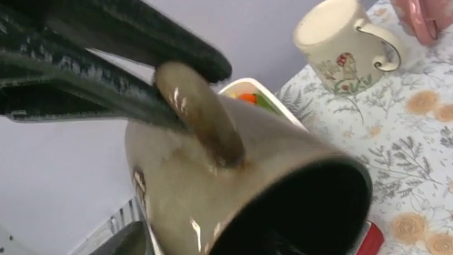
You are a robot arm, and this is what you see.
<question>Suppose someone insists the handle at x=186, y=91 is not closer to the camera than the seemingly cream mug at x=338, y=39. Are they right or wrong?</question>
<answer>wrong</answer>
<question>With y measured downward from the top of the image, whose center has the higher y number, the seemingly cream mug or the handle?</question>
<answer>the handle</answer>
<question>If the seemingly cream mug and the handle were each laid flat in a case, which would need the longer case, the seemingly cream mug or the handle?</question>
<answer>the seemingly cream mug</answer>
<question>To carry something from the seemingly cream mug over to the handle, which direction in the camera image does the arm travel, left or right?</question>
<answer>left</answer>
<question>With view-space z negative in front of the camera, would the seemingly cream mug or the handle have a z of greater magnitude? Answer the handle or the seemingly cream mug.</question>
<answer>the seemingly cream mug</answer>
<question>Suppose the picture is mirrored left-to-right. Is the handle then to the right or left of the seemingly cream mug?</question>
<answer>right</answer>
